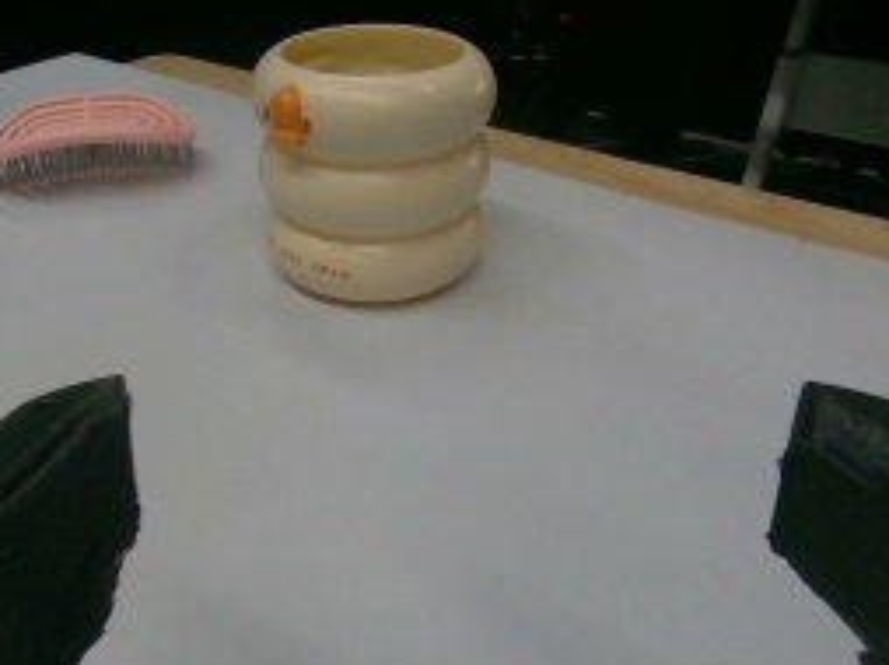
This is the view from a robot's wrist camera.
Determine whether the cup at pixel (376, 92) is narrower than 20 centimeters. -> Yes
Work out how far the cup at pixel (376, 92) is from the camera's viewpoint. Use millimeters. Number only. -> 283
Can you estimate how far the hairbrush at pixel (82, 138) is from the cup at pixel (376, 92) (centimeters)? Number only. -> 21.9
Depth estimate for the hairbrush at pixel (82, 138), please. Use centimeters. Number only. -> 42.4
